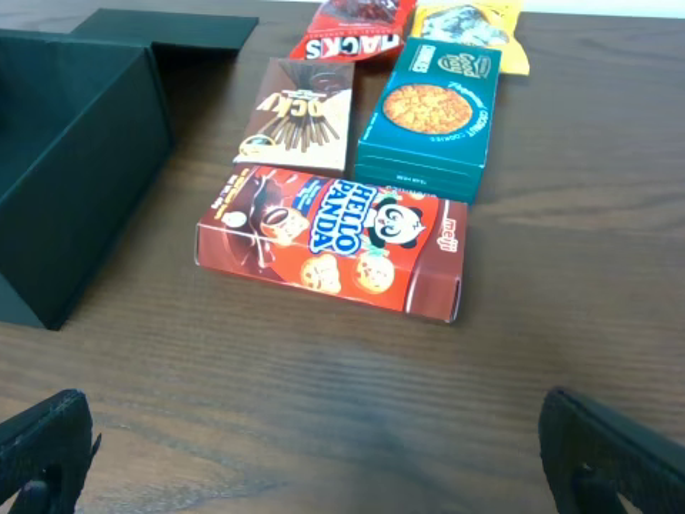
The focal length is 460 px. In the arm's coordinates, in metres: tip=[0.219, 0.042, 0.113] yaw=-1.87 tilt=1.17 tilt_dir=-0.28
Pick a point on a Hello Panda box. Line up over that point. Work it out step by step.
Hello Panda box: pixel (334, 244)
Where the gripper would land: below the picture
Offset right in the picture ≈ 0.010 m
Offset up in the picture ≈ 0.130 m
Picture right, in the arm's axes = (cos(yaw), sin(yaw)) = (cos(-1.87), sin(-1.87)) = (-0.295, -0.956)
Picture up, in the arm's axes = (-sin(yaw), cos(yaw)) = (0.956, -0.295)
Move = offset right × picture right + offset up × picture up = 0.010 × (-0.295, -0.956) + 0.130 × (0.956, -0.295) = (0.121, -0.048) m
Target = tip + move = (0.219, 0.042) + (0.121, -0.048) = (0.340, -0.006) m
Distance to move = √(0.121² + (-0.048)²) = 0.130 m
Already lined up (within 0.02 m)? 0.130 ≥ 0.02, so no
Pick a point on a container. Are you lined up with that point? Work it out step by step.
Container: pixel (13, 157)
Where the gripper would land: below the picture
Offset right in the picture ≈ -0.239 m
Offset up in the picture ≈ 0.263 m
Picture right, in the arm's axes = (cos(yaw), sin(yaw)) = (cos(-1.87), sin(-1.87)) = (-0.295, -0.956)
Picture up, in the arm's axes = (-sin(yaw), cos(yaw)) = (0.956, -0.295)
Move = offset right × picture right + offset up × picture up = -0.239 × (-0.295, -0.956) + 0.263 × (0.956, -0.295) = (0.322, 0.151) m
Target = tip + move = (0.219, 0.042) + (0.322, 0.151) = (0.541, 0.193) m
Distance to move = √(0.322² + 0.151²) = 0.356 m
Lined up (within 0.02 m)? 0.356 ≥ 0.02, so no
